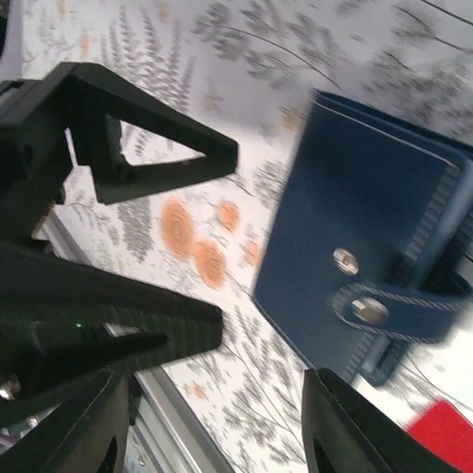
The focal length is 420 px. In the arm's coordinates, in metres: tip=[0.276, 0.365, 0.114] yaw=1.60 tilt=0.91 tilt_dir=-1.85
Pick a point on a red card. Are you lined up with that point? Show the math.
Red card: pixel (440, 429)
Spot straight below the gripper: (392, 314)
Offset right in the image ≈ 0.005 m
Offset up in the image ≈ -0.055 m
Image right, in the arm's axes = (cos(yaw), sin(yaw)) = (cos(1.60), sin(1.60)) = (-0.029, 1.000)
Image up, in the arm's axes = (-sin(yaw), cos(yaw)) = (-1.000, -0.029)
Move = offset right × image right + offset up × image up = 0.005 × (-0.029, 1.000) + (-0.055) × (-1.000, -0.029) = (0.055, 0.007) m
Target = tip + move = (0.276, 0.365) + (0.055, 0.007) = (0.331, 0.372) m
Length of the move = √(0.055² + 0.007²) = 0.055 m
Lined up (within 0.02 m)? 0.055 ≥ 0.02, so no
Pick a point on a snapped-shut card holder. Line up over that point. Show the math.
Snapped-shut card holder: pixel (362, 293)
Spot straight below the gripper: (392, 314)
Offset right in the image ≈ -0.007 m
Offset up in the image ≈ 0.007 m
Image right, in the arm's axes = (cos(yaw), sin(yaw)) = (cos(1.60), sin(1.60)) = (-0.029, 1.000)
Image up, in the arm's axes = (-sin(yaw), cos(yaw)) = (-1.000, -0.029)
Move = offset right × image right + offset up × image up = -0.007 × (-0.029, 1.000) + 0.007 × (-1.000, -0.029) = (-0.007, -0.007) m
Target = tip + move = (0.276, 0.365) + (-0.007, -0.007) = (0.269, 0.358) m
Length of the move = √((-0.007)² + (-0.007)²) = 0.010 m
Lined up already (within 0.02 m)? 0.010 < 0.02, so yes
